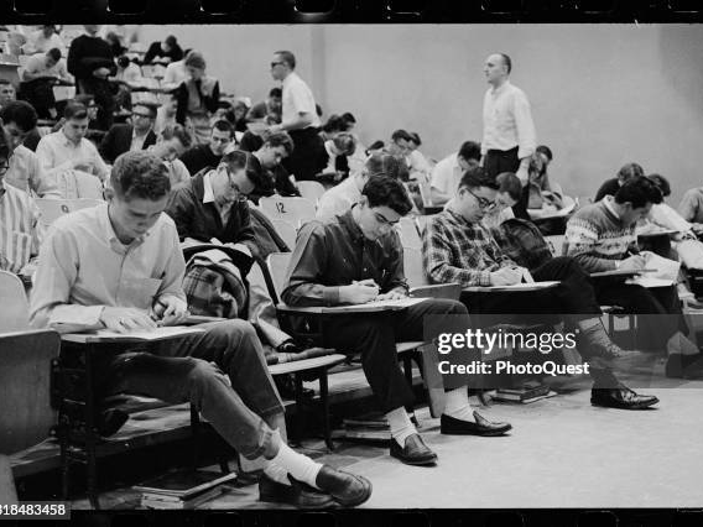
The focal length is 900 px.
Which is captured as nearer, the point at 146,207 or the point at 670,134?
the point at 146,207

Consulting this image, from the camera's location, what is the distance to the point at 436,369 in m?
4.29

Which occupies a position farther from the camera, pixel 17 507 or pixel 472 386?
pixel 472 386

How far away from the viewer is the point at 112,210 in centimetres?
300

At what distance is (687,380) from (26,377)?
12.7ft

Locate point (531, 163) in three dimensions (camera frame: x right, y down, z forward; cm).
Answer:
(142, -78, 707)

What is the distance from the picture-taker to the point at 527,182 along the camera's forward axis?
240 inches

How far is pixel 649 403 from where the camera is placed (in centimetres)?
460

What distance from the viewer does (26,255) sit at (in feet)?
12.1

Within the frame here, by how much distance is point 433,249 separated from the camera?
469cm

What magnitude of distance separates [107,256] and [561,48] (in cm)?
367

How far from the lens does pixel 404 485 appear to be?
3398 millimetres

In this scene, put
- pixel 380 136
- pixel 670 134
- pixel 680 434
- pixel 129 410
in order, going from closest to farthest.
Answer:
pixel 129 410 < pixel 680 434 < pixel 670 134 < pixel 380 136

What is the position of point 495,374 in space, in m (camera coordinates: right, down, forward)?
(0.64, 0.50, 4.02)

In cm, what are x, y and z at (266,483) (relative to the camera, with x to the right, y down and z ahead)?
(-29, 76, 310)

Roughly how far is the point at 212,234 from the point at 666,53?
9.05ft

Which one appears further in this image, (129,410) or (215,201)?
(215,201)

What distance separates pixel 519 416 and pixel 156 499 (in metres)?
2.08

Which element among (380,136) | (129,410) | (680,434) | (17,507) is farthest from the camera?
(380,136)

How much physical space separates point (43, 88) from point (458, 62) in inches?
143

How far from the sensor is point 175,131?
5.98 meters

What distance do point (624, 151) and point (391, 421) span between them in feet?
13.8

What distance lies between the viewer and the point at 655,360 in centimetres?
511
